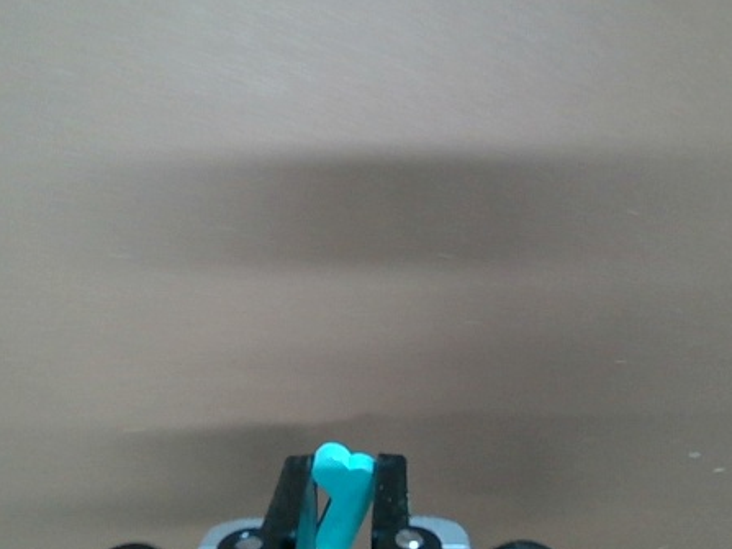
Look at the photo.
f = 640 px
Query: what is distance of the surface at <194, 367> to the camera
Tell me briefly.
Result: Maybe 18.2 centimetres.
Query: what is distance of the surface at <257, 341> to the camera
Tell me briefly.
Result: Maybe 18.0 centimetres.
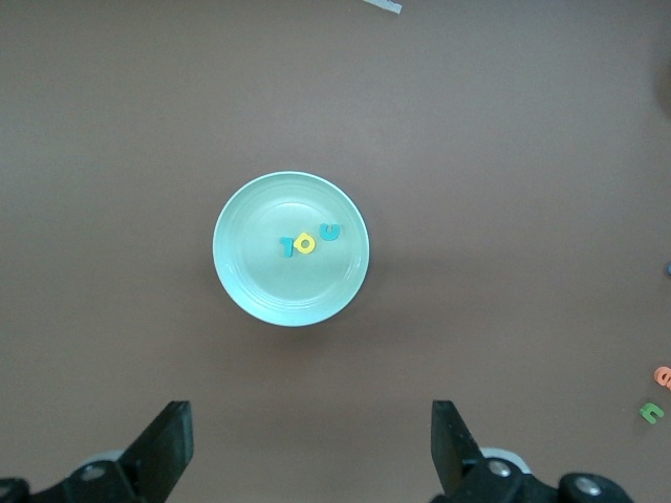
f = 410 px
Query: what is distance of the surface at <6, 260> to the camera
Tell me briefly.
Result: Maybe 54.7 centimetres.
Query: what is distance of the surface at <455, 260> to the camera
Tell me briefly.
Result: Maybe 53.6 centimetres.
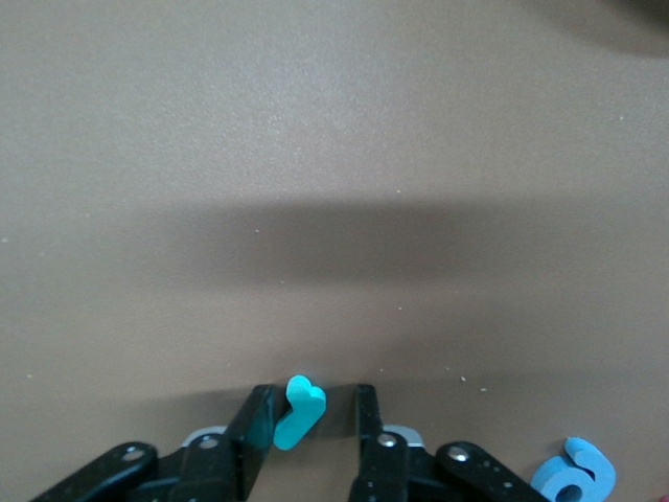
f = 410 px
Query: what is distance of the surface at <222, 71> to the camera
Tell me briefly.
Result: Maybe 13.7 centimetres.
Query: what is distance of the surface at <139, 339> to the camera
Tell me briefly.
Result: Maybe 15.2 centimetres.
